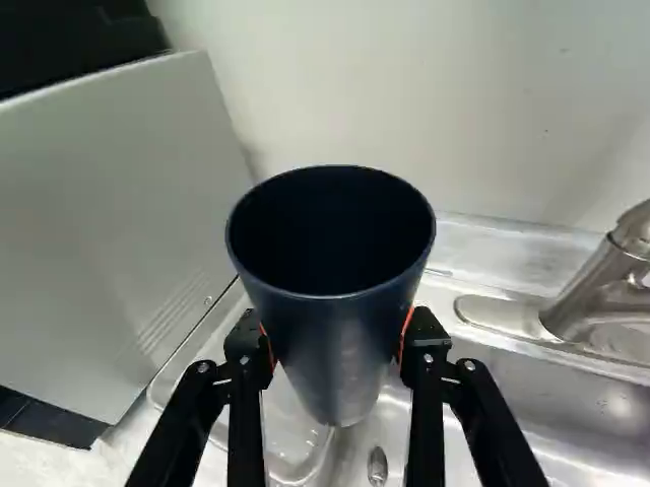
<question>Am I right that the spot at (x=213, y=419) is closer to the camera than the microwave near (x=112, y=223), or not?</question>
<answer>yes</answer>
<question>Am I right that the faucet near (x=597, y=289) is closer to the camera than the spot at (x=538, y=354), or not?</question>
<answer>yes</answer>
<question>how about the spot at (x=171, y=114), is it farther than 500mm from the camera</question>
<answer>no</answer>
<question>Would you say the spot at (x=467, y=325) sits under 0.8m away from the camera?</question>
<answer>yes</answer>
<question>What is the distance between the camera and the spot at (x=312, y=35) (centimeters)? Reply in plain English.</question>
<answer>Looking through the camera, the spot at (x=312, y=35) is about 29cm away.</answer>
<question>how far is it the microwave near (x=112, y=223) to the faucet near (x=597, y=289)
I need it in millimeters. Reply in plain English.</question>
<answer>Between the microwave near (x=112, y=223) and the faucet near (x=597, y=289), the distance is 498mm.</answer>
